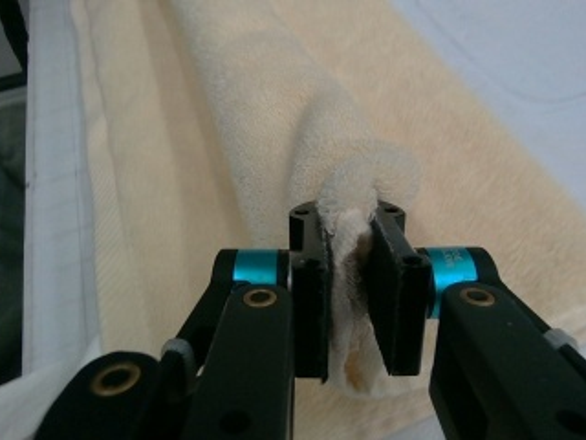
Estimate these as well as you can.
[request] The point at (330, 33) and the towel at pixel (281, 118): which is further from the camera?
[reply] Probably the point at (330, 33).
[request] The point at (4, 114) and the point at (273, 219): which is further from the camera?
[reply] Probably the point at (4, 114).
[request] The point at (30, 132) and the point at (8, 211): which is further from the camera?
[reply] Probably the point at (8, 211).
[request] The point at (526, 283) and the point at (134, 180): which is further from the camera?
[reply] Probably the point at (134, 180).
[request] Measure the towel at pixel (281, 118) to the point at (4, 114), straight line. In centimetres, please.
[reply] About 30.9 centimeters apart.
